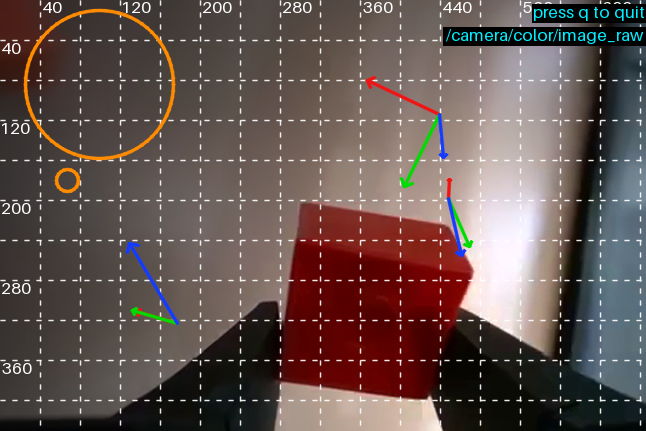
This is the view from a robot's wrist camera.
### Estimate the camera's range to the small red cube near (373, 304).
Along the camera's viewing axis, the small red cube near (373, 304) is 0.085 meters out.

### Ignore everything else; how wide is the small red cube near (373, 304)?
The estimated width of the small red cube near (373, 304) is 0.032 meters.

